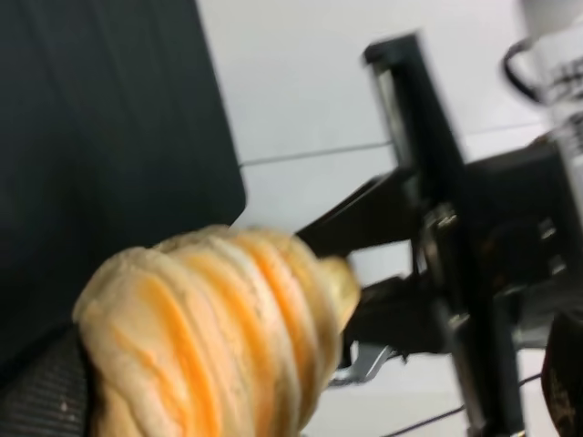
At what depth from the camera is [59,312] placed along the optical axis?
1.271 ft

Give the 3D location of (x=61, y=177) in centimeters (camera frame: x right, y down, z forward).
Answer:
(-16.7, -2.7, 40.5)

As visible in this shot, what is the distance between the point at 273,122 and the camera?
30.57 inches

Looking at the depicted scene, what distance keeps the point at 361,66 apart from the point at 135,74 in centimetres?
32.3

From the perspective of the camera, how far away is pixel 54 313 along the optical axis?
38.3cm

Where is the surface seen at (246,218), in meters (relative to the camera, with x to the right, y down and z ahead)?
(-0.066, 0.004, 0.812)

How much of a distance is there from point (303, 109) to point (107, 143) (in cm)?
35.7

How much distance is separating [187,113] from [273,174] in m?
0.224

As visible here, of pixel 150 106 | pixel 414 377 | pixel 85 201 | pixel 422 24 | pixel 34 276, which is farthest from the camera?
pixel 414 377

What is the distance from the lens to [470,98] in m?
0.742

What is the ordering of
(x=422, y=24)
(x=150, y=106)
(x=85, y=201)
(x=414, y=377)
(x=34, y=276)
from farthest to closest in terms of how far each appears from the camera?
(x=414, y=377) → (x=422, y=24) → (x=150, y=106) → (x=85, y=201) → (x=34, y=276)

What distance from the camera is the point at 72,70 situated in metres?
0.427

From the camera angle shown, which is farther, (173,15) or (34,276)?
(173,15)

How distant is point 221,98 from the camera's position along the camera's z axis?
2.426 ft

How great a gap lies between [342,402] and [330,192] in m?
0.466

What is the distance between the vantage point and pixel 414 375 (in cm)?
101.0

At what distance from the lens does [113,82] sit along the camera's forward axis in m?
0.479

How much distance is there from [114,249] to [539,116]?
0.573 meters

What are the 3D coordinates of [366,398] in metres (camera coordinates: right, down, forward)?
(0.142, 0.345, 1.051)

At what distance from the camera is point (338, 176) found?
2.661 ft

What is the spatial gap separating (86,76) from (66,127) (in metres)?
0.053

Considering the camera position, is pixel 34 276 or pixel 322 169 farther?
pixel 322 169

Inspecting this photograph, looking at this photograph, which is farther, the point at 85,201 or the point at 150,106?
the point at 150,106
